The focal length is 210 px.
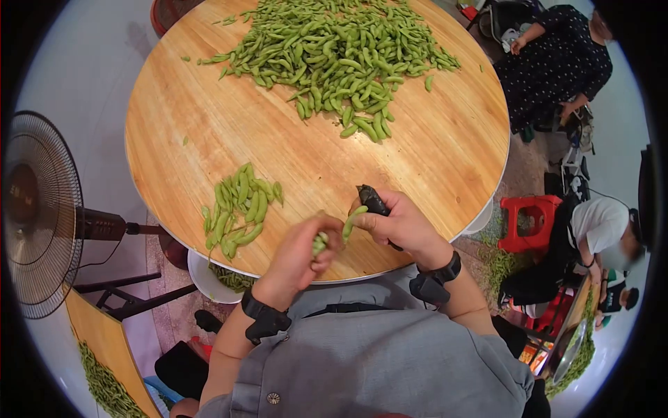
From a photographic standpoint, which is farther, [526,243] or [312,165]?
[526,243]

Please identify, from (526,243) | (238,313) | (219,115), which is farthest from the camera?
(526,243)

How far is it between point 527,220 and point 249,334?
1971 millimetres

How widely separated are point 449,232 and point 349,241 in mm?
195

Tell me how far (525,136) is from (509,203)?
2.811ft

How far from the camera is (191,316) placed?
3.179 feet

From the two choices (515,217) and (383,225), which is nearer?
(383,225)

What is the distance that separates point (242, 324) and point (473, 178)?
0.498m

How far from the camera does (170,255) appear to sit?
2.862ft

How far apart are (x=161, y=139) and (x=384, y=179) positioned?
1.566 ft

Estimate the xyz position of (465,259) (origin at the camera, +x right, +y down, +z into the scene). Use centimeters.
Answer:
(84.1, 37.0, 110.9)

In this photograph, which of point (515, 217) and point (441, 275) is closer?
point (441, 275)

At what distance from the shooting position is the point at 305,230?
0.262 m

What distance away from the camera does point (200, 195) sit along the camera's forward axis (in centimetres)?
33.6

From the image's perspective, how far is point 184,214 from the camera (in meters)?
0.325

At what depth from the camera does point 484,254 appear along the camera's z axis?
113.1 cm

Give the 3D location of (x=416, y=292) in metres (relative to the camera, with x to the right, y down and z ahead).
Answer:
(0.116, 0.124, 0.252)

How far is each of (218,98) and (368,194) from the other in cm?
36.3

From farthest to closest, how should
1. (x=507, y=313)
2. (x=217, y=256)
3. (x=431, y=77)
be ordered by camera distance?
1. (x=507, y=313)
2. (x=431, y=77)
3. (x=217, y=256)

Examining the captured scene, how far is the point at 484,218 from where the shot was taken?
852mm

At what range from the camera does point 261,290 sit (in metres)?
0.252

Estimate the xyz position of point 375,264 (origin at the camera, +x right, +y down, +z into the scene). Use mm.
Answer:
(75, 107, 340)

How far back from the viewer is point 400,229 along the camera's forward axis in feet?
0.804
